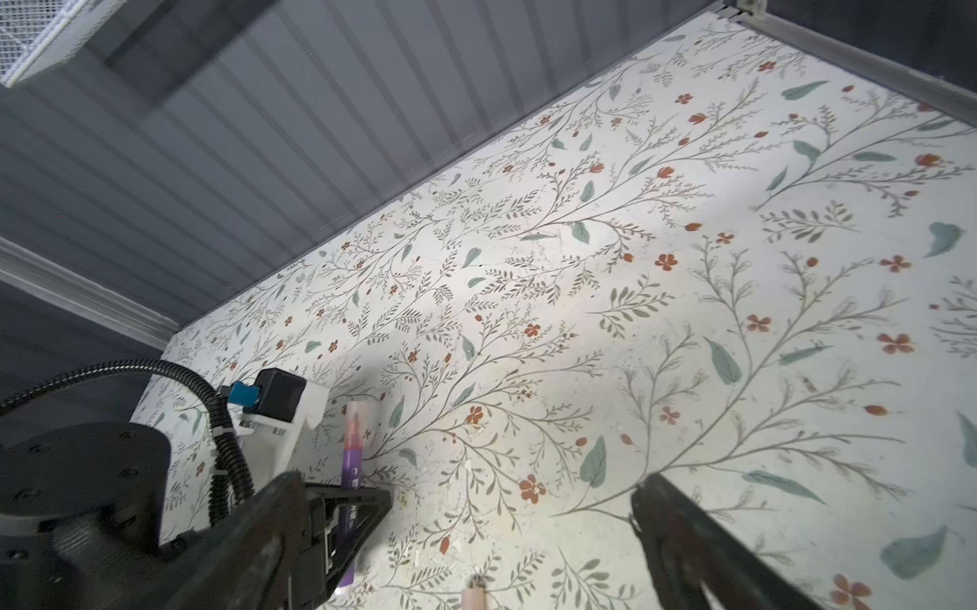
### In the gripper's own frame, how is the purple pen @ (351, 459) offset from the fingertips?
0.096m to the left, then 0.152m down, then 0.136m forward

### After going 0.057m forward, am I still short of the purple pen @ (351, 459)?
yes

